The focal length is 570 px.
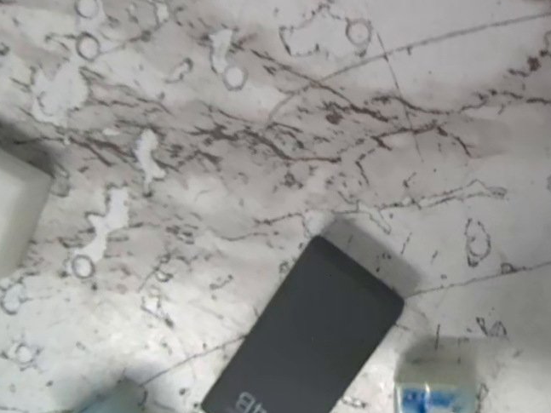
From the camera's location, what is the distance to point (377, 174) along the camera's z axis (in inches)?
5.02

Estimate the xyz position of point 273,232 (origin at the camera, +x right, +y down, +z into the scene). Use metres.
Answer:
(0.001, 0.005, 0.137)

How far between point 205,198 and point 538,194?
7.6 centimetres

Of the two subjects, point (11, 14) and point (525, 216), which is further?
point (11, 14)

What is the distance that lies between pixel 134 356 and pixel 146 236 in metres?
0.028

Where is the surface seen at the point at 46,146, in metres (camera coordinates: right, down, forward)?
(-0.049, -0.013, 0.150)

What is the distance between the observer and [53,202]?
152 millimetres

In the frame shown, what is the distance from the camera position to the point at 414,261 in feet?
0.421

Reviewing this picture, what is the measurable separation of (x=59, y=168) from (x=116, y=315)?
1.35 inches

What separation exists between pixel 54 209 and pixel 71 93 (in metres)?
0.025

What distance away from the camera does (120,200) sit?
0.147 meters

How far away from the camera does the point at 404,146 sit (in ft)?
0.408

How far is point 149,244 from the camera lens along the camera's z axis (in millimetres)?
147

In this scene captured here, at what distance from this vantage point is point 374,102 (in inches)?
4.92

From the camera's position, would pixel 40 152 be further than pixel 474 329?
Yes

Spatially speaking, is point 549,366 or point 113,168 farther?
point 113,168

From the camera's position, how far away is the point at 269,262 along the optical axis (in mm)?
139

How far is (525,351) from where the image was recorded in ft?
0.406

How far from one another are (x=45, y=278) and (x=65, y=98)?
40 millimetres

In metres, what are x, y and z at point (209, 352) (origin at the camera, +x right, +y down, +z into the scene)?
(-0.014, 0.032, 0.147)
